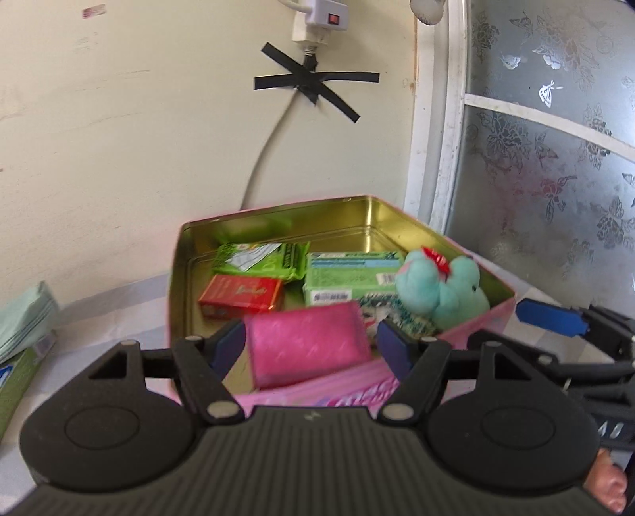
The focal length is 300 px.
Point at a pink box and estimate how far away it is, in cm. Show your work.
Location: (305, 343)
Endpoints: (249, 354), (367, 334)
Size in pixels = sqrt((367 - 249)^2 + (354 - 334)^2) = 120 px
Real size: about 9.4 cm
Depth = focal length * real size / size in pixels = 300 * 9.4 / 120 = 23.5 cm
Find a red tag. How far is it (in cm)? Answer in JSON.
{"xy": [436, 260], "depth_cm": 25.3}
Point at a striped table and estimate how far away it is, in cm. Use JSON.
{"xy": [119, 313], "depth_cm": 30.7}
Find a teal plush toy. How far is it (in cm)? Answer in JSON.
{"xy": [440, 289], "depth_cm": 24.0}
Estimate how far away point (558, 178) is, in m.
0.349
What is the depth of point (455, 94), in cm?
46.0
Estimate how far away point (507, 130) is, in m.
0.408
